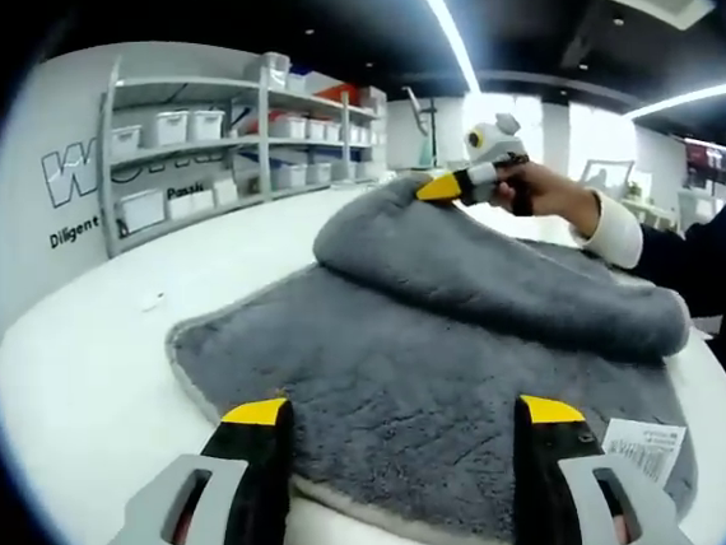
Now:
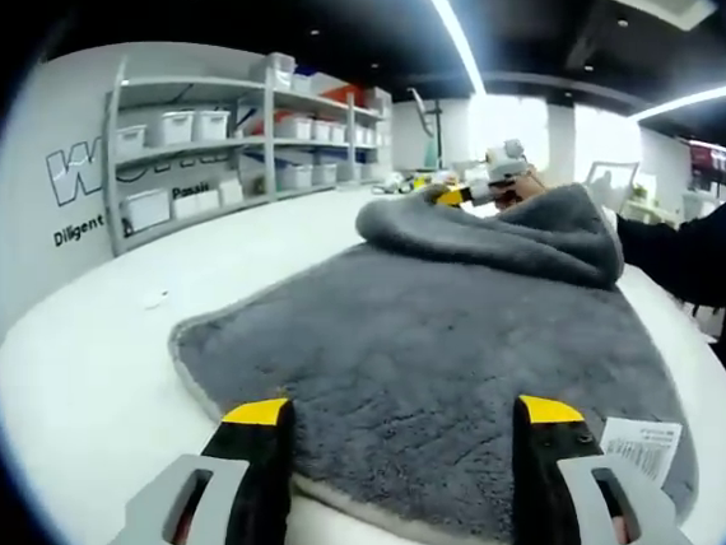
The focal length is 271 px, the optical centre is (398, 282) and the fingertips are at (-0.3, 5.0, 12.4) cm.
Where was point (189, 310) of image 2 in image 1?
[185, 311]
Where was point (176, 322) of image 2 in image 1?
[173, 324]
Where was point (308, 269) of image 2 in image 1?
[304, 269]
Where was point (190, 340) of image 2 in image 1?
[186, 343]
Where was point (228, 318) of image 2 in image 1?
[225, 320]
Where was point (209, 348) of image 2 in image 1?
[206, 350]
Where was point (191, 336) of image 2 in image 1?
[188, 338]
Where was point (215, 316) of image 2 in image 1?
[212, 317]
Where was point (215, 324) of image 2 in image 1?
[212, 325]
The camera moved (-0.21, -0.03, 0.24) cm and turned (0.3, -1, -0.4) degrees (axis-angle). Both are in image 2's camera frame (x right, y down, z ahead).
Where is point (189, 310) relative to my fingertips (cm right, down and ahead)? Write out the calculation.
Match in image 1: (185, 311)
Lens distortion: too large to triangulate
Estimated depth ≈ 20.7 cm
Right of the camera ≈ -20.6 cm
Down from the camera ≈ 2.7 cm
From the fingertips = (right, down, depth) - fingertips = (-20.6, 2.7, 20.7) - (-0.3, 5.0, 12.4) = (-20.3, -2.3, 8.3) cm
Is that point where the fingertips would close? no
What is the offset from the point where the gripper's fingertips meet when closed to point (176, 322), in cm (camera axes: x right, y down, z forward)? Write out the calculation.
Match in image 1: (173, 324)
Lens distortion: too large to triangulate
Estimated depth ≈ 18.5 cm
Right of the camera ≈ -20.5 cm
Down from the camera ≈ 3.7 cm
From the fingertips = (right, down, depth) - fingertips = (-20.5, 3.7, 18.5) - (-0.3, 5.0, 12.4) = (-20.2, -1.3, 6.1) cm
Is that point where the fingertips would close? no
